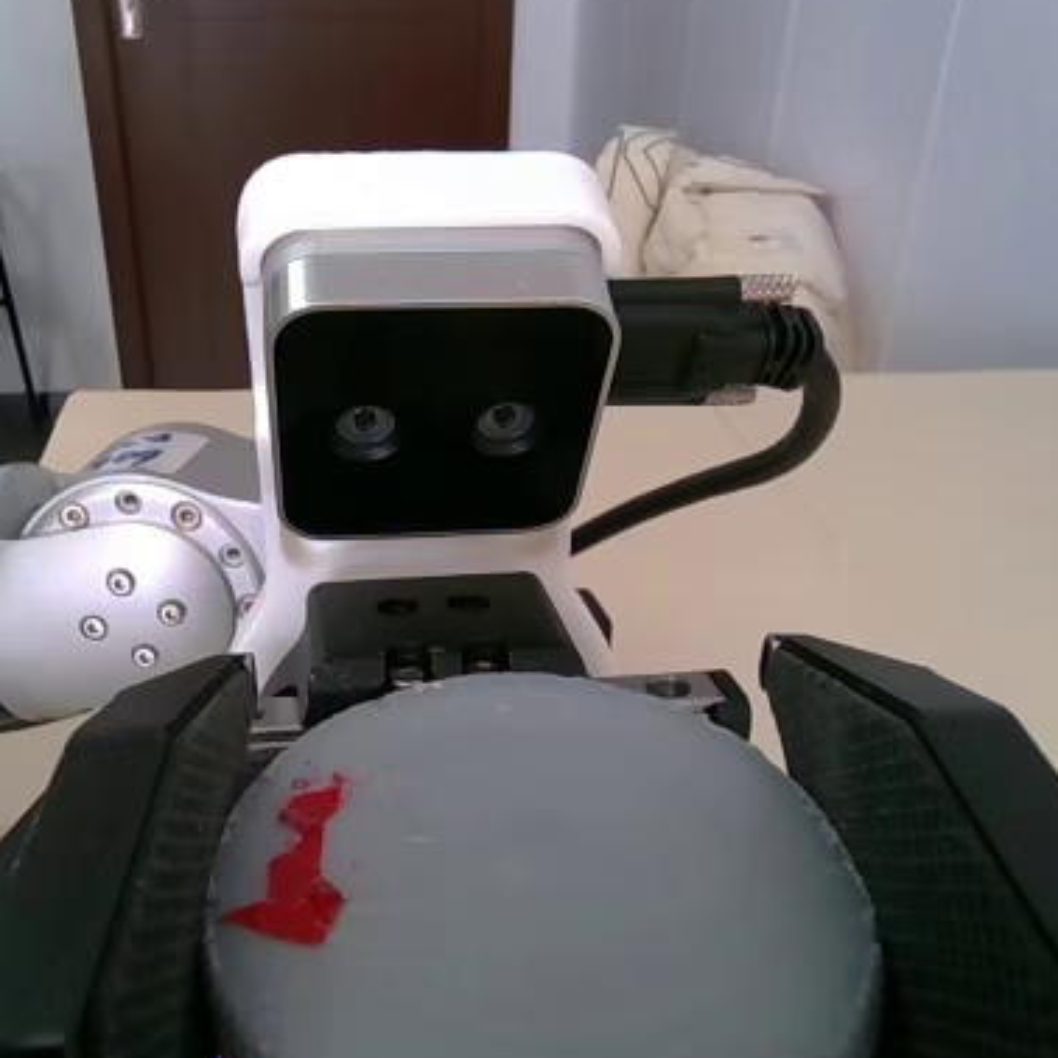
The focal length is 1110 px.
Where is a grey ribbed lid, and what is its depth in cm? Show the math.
Location: (577, 1017)
Edge pixels: (211, 965), (877, 965)
Size in the image = 877 - 211 = 666 px
Actual size: about 4.4 cm
Distance = focal length * actual size / size in the image = 1110 * 4.4 / 666 = 7.3 cm
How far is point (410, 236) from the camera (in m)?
0.131
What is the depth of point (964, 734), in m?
0.074
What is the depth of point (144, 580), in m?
0.221
